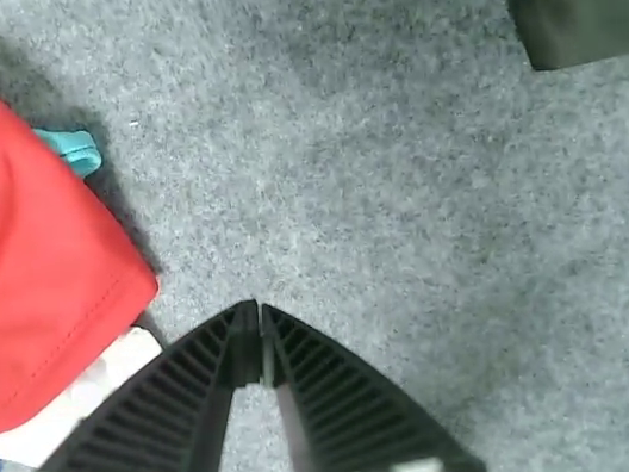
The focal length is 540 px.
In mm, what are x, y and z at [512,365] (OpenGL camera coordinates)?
(85, -55, -237)

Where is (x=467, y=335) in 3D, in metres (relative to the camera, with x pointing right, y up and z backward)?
(0.065, -0.042, -0.232)

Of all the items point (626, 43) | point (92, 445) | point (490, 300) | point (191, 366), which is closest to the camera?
point (92, 445)

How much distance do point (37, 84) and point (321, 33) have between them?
107mm

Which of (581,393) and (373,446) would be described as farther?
(581,393)

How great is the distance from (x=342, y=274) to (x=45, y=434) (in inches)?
5.09

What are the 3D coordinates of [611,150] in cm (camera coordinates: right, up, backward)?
(11.3, 3.3, -21.0)

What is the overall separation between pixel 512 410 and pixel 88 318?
0.597ft

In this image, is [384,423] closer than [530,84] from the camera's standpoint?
Yes

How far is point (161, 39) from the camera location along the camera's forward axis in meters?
0.19

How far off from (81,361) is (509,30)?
0.20m

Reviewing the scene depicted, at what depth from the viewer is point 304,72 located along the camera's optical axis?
198mm

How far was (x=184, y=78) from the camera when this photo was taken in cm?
19.6

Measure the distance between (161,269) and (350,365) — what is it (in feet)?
0.43

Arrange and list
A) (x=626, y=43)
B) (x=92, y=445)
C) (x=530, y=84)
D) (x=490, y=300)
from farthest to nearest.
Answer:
(x=490, y=300)
(x=530, y=84)
(x=626, y=43)
(x=92, y=445)

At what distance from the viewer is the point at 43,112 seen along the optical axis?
19.9 centimetres

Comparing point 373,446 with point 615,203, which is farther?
point 615,203

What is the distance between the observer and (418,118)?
0.670 feet

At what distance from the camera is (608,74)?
20.1cm

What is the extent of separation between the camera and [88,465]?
7.9 cm

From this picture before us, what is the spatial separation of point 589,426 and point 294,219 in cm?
16.1

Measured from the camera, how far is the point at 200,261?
219 mm

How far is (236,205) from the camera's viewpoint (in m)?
0.21
